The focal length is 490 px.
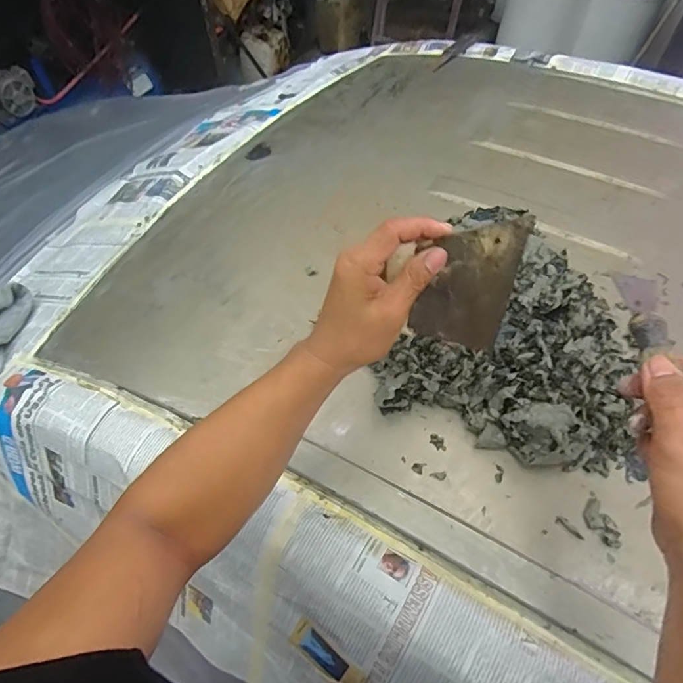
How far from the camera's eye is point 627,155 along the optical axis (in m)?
0.793

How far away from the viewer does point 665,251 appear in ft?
2.177

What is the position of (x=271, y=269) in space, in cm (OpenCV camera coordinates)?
(-9.8, -10.0, 68.5)

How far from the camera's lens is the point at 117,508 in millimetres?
366

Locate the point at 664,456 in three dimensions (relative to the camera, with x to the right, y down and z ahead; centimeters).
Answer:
(19.4, 6.9, 29.3)

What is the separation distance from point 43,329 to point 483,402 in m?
0.659

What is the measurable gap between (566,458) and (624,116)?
2.276 feet

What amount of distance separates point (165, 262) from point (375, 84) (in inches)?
24.52

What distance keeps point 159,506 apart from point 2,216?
1436 millimetres

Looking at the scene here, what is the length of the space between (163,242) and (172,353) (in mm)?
254

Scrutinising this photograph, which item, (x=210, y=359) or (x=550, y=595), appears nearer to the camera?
(x=550, y=595)

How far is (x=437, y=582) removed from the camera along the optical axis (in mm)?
454

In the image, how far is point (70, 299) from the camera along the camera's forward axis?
78.5cm

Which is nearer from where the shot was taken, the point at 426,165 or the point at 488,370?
the point at 488,370

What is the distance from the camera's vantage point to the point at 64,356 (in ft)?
2.295

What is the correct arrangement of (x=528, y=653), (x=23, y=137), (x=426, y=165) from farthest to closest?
(x=23, y=137)
(x=426, y=165)
(x=528, y=653)

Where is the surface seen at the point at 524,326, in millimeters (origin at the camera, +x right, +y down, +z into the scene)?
(196, -15, 526)

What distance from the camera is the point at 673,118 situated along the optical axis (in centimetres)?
86.9

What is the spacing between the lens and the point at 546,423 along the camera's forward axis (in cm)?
48.0

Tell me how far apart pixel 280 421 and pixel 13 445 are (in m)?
0.502

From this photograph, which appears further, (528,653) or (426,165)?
(426,165)

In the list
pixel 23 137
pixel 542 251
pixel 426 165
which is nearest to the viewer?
pixel 542 251

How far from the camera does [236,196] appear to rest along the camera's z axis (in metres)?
0.845
